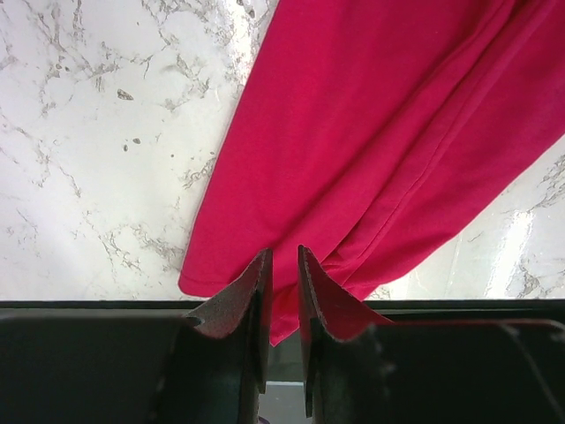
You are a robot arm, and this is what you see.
**For the spot at <282, 285> and the spot at <116, 132>, whose distance to the camera is larger?**
The spot at <282, 285>

**For the spot at <124, 215> and the spot at <479, 124>, whose distance to the camera is larger?**
The spot at <124, 215>

**For the spot at <422, 291> and the spot at <384, 236>, whose distance to the camera is larger?**
The spot at <422, 291>

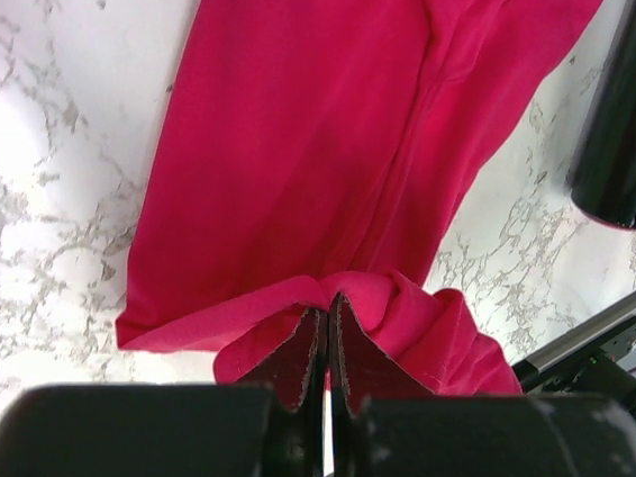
**For the spot at <179, 149> and the spot at <532, 59>, whose distance to the camera is larger?**
The spot at <532, 59>

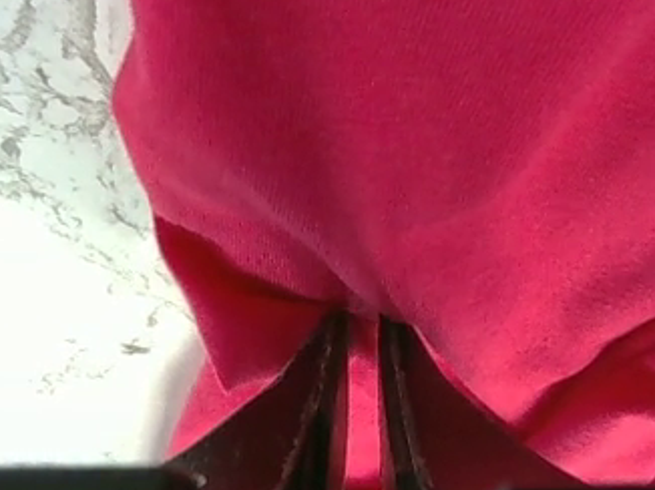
**For the spot at <13, 288> and the spot at <625, 294>, whose distance to the camera is larger?**
The spot at <13, 288>

